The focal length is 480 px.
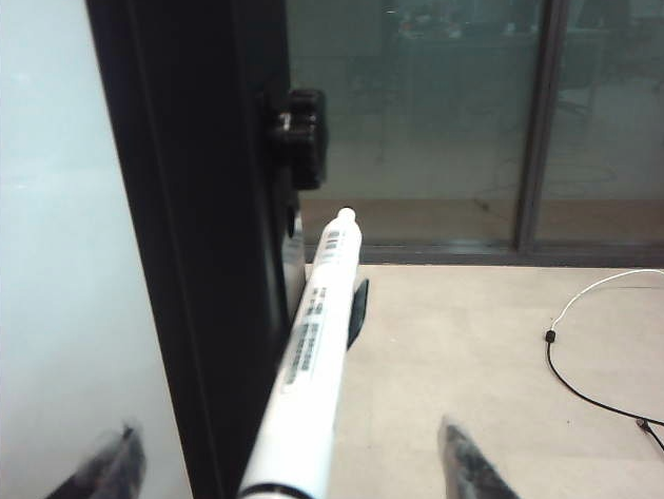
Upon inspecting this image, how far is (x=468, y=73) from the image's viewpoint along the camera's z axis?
159.7 cm

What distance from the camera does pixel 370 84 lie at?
1637mm

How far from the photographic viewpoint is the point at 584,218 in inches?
70.90

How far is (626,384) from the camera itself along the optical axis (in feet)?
4.434

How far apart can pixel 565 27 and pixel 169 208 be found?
5.699 ft

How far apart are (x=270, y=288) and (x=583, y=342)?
64.54 inches

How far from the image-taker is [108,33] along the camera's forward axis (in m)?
0.093

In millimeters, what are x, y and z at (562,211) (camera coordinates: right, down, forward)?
(861, -142, 1791)

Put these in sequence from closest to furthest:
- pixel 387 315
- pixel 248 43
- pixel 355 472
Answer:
pixel 248 43, pixel 355 472, pixel 387 315

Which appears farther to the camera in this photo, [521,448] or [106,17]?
[521,448]

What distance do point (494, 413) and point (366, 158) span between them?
957mm

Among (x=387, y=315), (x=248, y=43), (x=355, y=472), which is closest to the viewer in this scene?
(x=248, y=43)

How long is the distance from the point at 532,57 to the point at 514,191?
1.514 feet

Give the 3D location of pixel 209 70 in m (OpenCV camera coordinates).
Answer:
(-0.022, -0.032, 0.087)

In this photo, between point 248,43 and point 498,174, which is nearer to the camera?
point 248,43

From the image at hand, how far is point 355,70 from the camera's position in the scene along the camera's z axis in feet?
5.311

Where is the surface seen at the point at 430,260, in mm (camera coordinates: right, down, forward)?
(393, 42, 1905)

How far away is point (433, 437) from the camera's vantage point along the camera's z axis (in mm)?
1191

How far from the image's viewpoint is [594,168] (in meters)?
1.706

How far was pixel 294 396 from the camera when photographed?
9.6 cm

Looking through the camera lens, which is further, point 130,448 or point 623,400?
point 623,400

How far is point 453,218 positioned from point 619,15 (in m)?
0.825

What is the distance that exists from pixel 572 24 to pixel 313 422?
1.756m
